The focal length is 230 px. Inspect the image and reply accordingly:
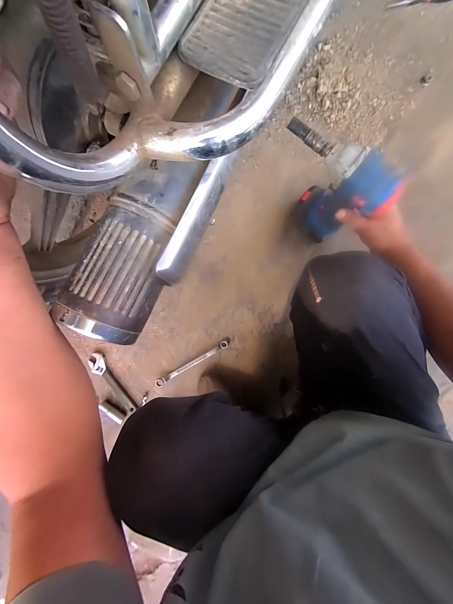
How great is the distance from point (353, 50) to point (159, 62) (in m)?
0.742

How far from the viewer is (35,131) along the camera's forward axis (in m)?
0.243

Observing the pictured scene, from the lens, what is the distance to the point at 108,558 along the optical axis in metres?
0.205

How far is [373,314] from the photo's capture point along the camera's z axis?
0.315 m

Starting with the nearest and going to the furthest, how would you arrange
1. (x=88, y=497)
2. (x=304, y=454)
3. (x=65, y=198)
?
1. (x=88, y=497)
2. (x=304, y=454)
3. (x=65, y=198)

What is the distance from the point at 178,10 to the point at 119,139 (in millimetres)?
100

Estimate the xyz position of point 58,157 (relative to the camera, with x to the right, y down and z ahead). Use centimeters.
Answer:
(-10.7, -9.2, 14.9)

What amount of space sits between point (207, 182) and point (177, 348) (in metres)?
0.495

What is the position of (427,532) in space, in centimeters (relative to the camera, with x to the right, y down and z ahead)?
(13.6, 15.6, 15.8)

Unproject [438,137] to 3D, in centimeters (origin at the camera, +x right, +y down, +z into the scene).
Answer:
(56.1, -43.5, 62.0)

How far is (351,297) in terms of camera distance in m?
0.323

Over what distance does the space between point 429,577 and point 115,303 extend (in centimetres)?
29.1

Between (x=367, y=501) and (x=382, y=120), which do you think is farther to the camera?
(x=382, y=120)

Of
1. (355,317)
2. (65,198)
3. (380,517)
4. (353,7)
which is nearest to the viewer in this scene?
(380,517)

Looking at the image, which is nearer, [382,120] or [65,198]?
[65,198]

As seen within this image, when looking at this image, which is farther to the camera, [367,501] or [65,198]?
[65,198]

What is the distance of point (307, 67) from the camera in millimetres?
602

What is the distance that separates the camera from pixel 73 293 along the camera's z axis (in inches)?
8.44

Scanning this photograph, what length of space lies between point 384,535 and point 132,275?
0.286m

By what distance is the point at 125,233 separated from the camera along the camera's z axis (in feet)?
0.728

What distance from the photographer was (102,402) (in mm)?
662

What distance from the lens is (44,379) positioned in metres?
0.204

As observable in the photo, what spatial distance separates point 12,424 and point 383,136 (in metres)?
0.903
